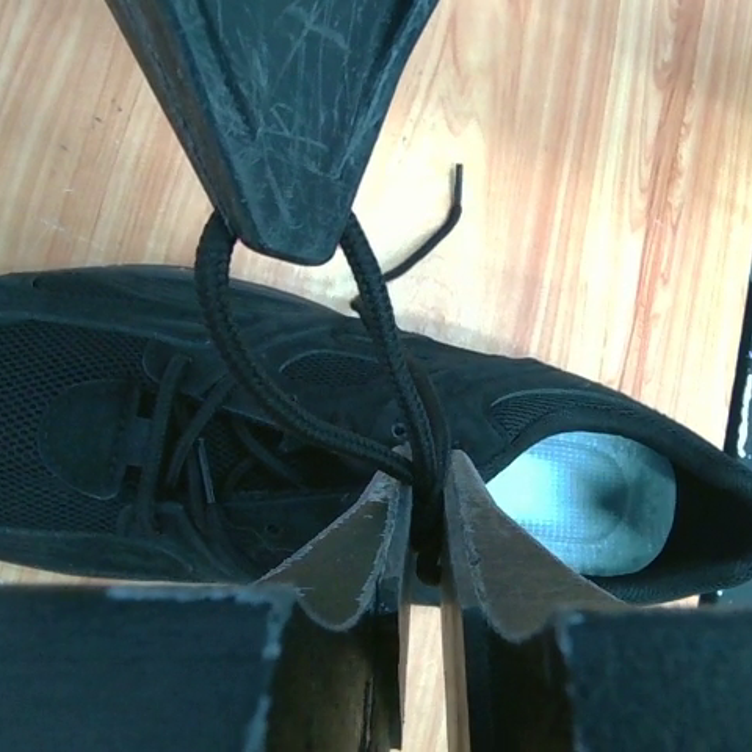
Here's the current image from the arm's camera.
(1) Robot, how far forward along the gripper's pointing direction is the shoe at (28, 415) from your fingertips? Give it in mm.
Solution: 18 millimeters
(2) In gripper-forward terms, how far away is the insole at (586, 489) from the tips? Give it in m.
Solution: 0.046 meters
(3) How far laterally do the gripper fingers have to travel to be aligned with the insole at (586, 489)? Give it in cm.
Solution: right: 5.6 centimeters
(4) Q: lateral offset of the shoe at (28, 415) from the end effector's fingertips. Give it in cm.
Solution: left: 10.0 centimeters
